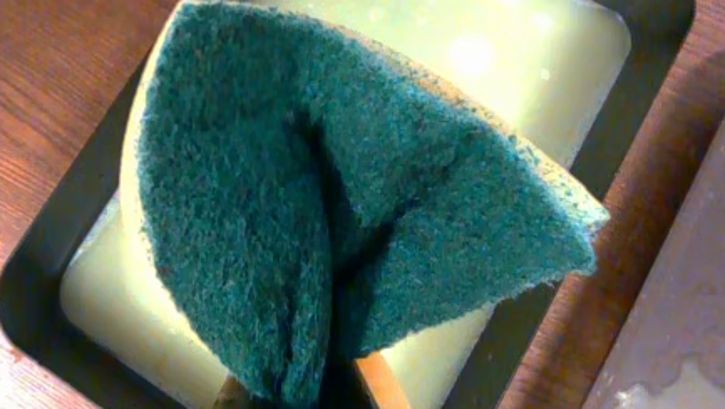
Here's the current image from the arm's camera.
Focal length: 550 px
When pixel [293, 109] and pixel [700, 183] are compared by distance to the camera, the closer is pixel [293, 109].
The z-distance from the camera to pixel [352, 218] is 7.9cm.
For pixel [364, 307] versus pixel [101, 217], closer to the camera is pixel [364, 307].
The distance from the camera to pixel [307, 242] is 7.5cm.
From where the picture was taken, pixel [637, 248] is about 25.8cm away.
